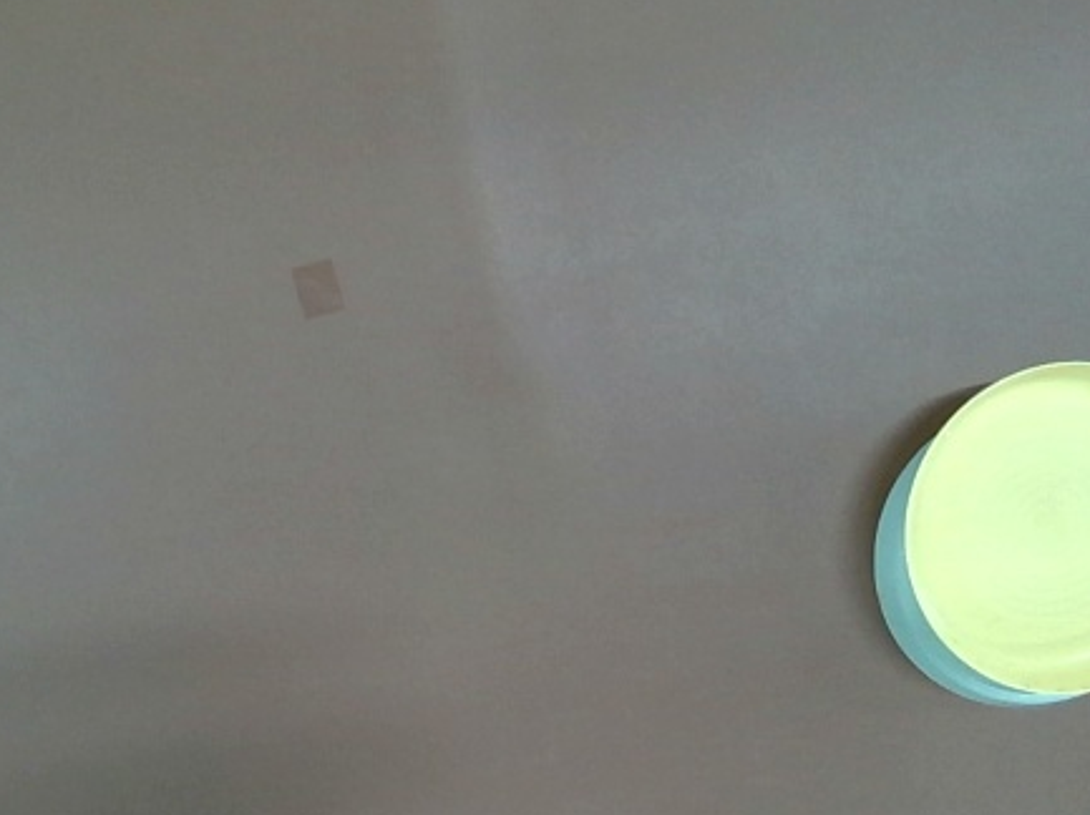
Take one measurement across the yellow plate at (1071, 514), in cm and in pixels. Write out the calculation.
Actual size: about 18.7 cm
Opposite edges: (1071, 363), (1071, 693)
Size in the image = 693 - 363 = 330 px
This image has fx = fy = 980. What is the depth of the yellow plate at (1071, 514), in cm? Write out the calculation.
Depth = focal length * actual size / size in the image = 980 * 18.7 / 330 = 55.5 cm
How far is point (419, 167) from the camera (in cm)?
55.0
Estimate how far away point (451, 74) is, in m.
0.546
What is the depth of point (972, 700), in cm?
58.1
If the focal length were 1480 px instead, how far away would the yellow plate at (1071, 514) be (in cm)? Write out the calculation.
Depth = focal length * actual size / size in the image = 1480 * 18.7 / 330 = 83.9 cm
